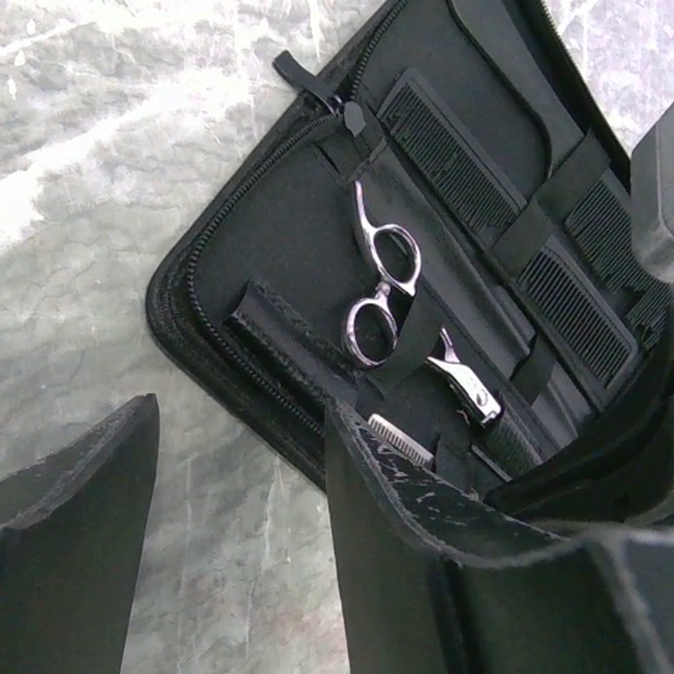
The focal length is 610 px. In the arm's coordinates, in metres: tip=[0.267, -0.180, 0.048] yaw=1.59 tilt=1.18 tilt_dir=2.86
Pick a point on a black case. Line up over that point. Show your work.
Black case: pixel (447, 113)
Where the gripper would land: (172, 419)
Gap right in the image ≈ 0.100 m
Gap up in the image ≈ 0.123 m
Image right, in the arm's axes = (cos(yaw), sin(yaw)) = (cos(1.59), sin(1.59)) = (-0.019, 1.000)
Image up, in the arm's axes = (-sin(yaw), cos(yaw)) = (-1.000, -0.019)
Move = gap right × image right + gap up × image up = 0.100 × (-0.019, 1.000) + 0.123 × (-1.000, -0.019) = (-0.125, 0.098) m
Target = tip + move = (0.267, -0.180) + (-0.125, 0.098) = (0.142, -0.082) m
Distance to move = √((-0.125)² + 0.098²) = 0.159 m
Lined up before moving (within 0.02 m)? 0.159 ≥ 0.02, so no
